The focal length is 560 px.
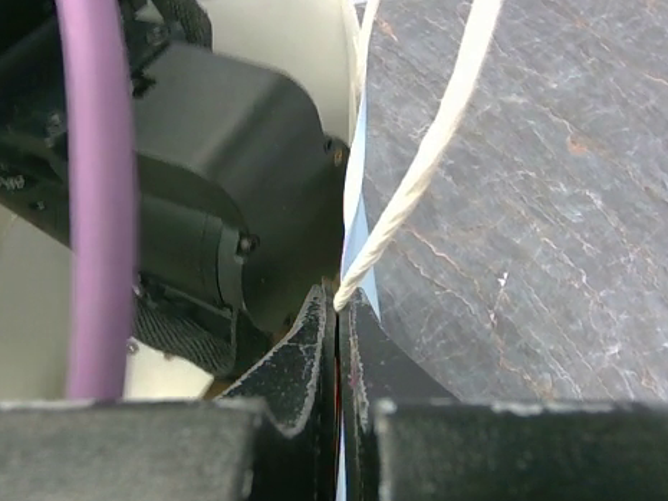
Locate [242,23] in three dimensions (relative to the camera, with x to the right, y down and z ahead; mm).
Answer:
(-36, -88, 214)

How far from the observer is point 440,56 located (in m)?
0.570

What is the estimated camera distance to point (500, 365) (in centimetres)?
39.8

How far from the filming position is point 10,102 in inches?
5.55

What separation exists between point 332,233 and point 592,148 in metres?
0.420

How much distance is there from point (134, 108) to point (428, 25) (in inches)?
20.98

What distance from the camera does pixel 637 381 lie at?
0.387 metres

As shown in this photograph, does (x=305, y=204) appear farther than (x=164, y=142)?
Yes

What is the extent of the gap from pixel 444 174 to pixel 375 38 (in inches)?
7.70

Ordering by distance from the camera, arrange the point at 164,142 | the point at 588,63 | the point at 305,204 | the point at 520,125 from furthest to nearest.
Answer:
1. the point at 588,63
2. the point at 520,125
3. the point at 305,204
4. the point at 164,142

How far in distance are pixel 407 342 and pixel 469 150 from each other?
7.69 inches

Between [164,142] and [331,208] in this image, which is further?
[331,208]

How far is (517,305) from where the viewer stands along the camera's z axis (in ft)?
1.384

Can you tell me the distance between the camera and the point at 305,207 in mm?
144

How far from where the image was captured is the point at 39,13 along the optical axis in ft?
0.465

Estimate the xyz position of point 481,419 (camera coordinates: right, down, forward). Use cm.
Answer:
(0.9, 1.0, 3.5)

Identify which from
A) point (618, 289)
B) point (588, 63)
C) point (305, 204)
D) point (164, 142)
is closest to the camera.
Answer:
point (164, 142)

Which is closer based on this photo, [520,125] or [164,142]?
[164,142]

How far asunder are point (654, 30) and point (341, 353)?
2.085 feet

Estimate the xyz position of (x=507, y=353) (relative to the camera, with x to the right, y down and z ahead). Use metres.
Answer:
(0.125, 0.074, 0.402)

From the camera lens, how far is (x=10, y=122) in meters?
0.136

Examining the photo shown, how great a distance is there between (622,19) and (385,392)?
65.2cm

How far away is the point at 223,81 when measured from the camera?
131 millimetres
